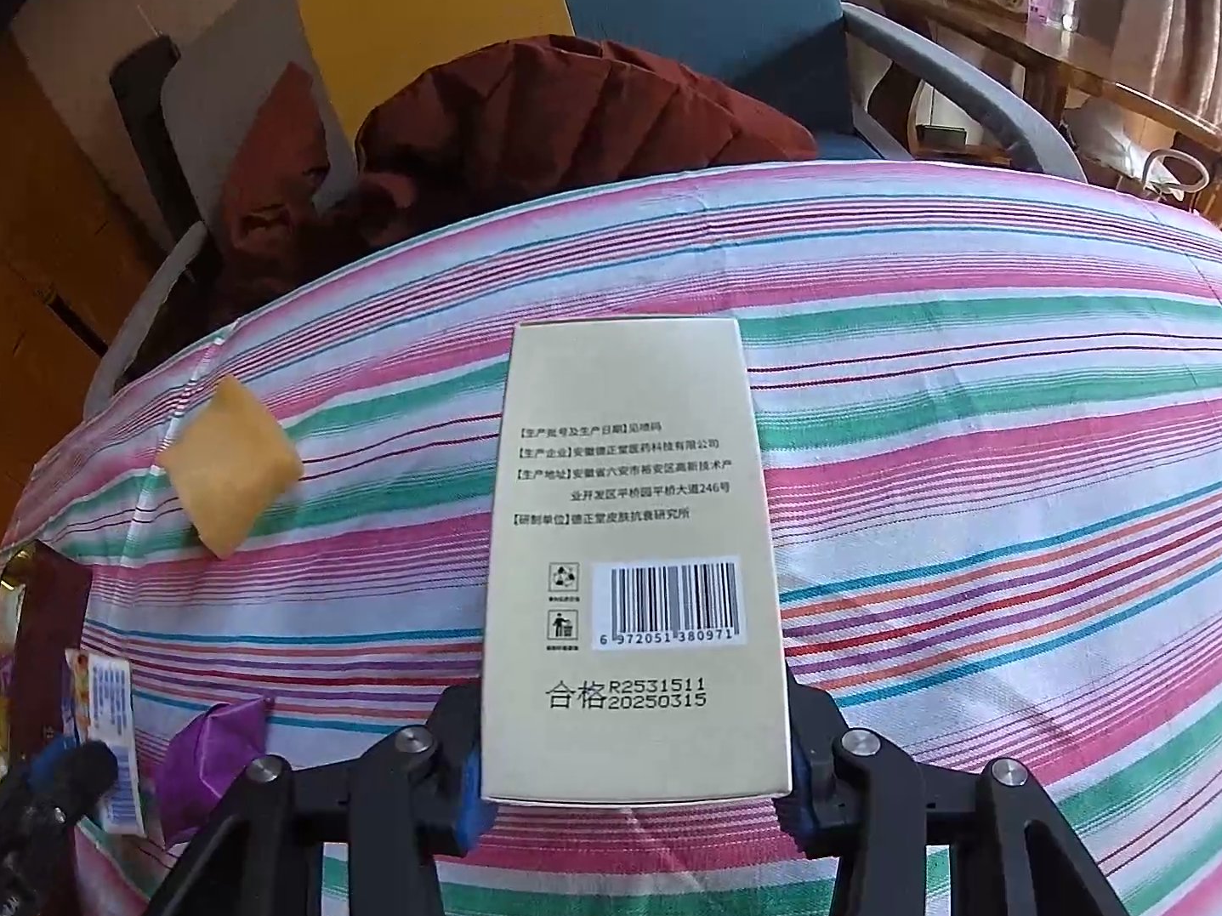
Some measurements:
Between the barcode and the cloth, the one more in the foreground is the barcode.
